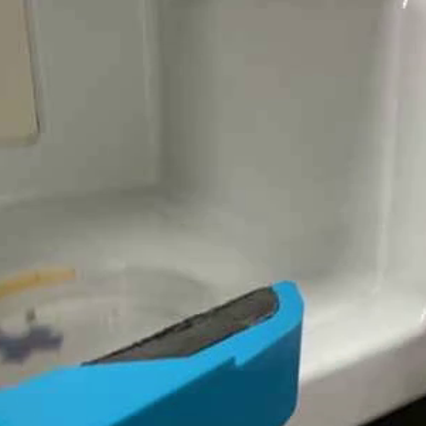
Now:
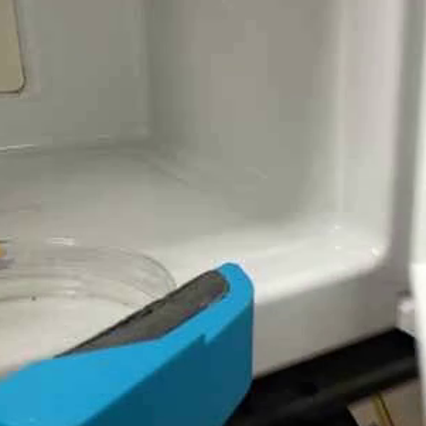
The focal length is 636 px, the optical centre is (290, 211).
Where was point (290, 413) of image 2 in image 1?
out of view
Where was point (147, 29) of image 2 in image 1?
[161, 77]
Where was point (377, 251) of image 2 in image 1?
[423, 313]
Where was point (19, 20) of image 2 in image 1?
[32, 68]
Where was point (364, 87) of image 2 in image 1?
[413, 150]
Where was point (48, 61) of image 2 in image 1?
[60, 109]
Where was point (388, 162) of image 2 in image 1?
out of view
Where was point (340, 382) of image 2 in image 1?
out of view
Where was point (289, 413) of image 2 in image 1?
out of view
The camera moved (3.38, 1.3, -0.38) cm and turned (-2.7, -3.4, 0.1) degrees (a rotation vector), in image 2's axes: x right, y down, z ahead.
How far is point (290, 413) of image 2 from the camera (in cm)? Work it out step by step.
Same point in image 1: out of view, so can't triangulate
Estimated depth ≈ 24.3 cm
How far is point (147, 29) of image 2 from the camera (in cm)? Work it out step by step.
Same point in image 1: (161, 77)
Lens distortion: small
With the camera's turn undone = (161, 77) rotated by (2.7, 3.4, -0.1) degrees = (198, 47)
Shift in x = 198 − 147 = 51 px
Pixels from centre = 198 − 290 = -92 px
Depth = (focal length × move right − pixels from centre × move ahead) ÷ shift = (636 × 3.38 − (-92) × (-0.38)) ÷ 51 = (2149.68 − 34.96) ÷ 51 = 2114.72 ÷ 51 = 41.5 cm
